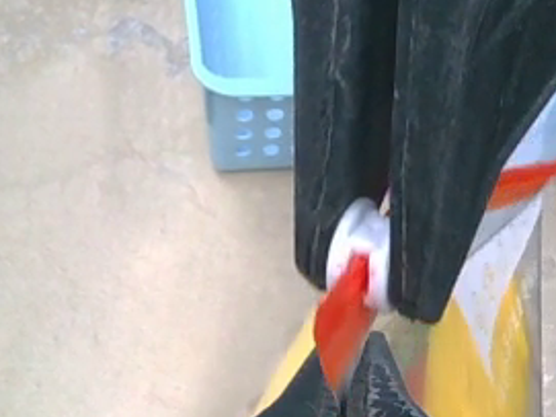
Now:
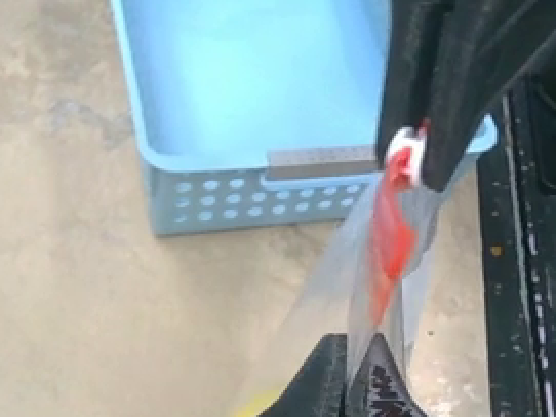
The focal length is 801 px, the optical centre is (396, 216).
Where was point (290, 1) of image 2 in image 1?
out of view
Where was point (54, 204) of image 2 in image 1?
[109, 132]
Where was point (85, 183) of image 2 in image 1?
[143, 111]
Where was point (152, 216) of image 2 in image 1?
[213, 149]
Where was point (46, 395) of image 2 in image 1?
[85, 341]
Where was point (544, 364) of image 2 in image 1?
out of view
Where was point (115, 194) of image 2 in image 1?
[176, 123]
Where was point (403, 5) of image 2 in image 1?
moved
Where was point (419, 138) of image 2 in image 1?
moved
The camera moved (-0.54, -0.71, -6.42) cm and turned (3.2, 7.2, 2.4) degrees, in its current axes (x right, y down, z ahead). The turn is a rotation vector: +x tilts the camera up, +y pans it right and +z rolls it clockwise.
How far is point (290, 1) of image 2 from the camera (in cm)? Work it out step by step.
Same point in image 1: out of view, so can't triangulate
Estimated depth ≈ 62.9 cm
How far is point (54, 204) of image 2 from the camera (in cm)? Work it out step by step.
Same point in image 1: (109, 132)
Lens distortion: small
With the camera's turn undone = (109, 132) rotated by (-3.2, -7.2, -2.4) degrees = (-12, 189)
Disparity in x = -12 - 54 = -66 px
Pixels from centre = -12 - 396 = -408 px
Depth = (focal length * move right - pixels from centre * move ahead) / disparity = (801 * (-0.54) - (-408) * (-6.42)) / (-66) = (-432.54 - 2619.36) / (-66) = -3051.9 / (-66) = 46.2 cm
